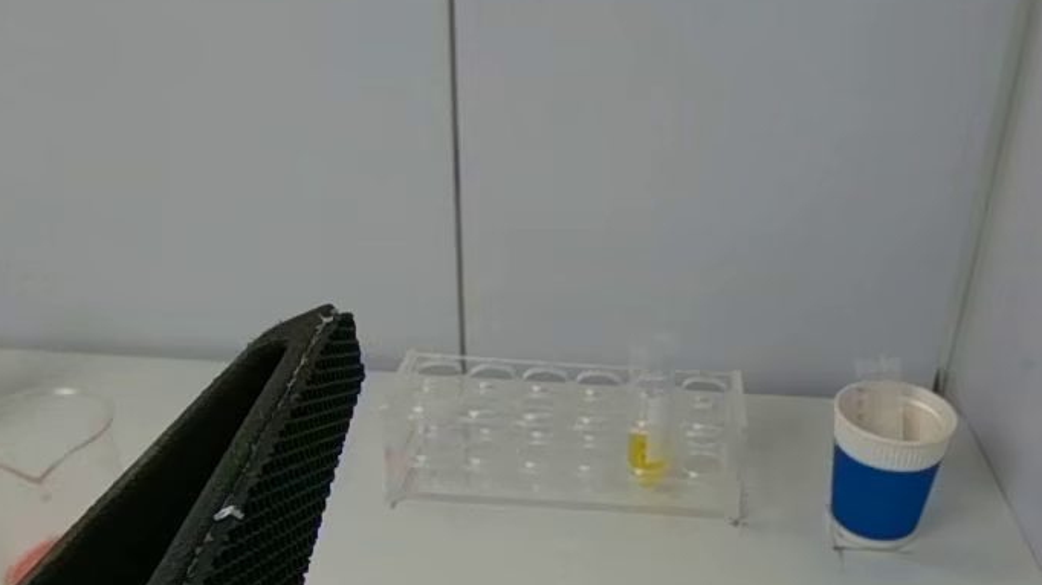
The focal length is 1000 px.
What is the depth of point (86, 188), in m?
0.754
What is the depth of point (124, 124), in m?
0.730
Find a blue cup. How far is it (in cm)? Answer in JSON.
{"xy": [891, 416], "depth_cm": 64.0}
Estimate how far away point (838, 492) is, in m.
0.651
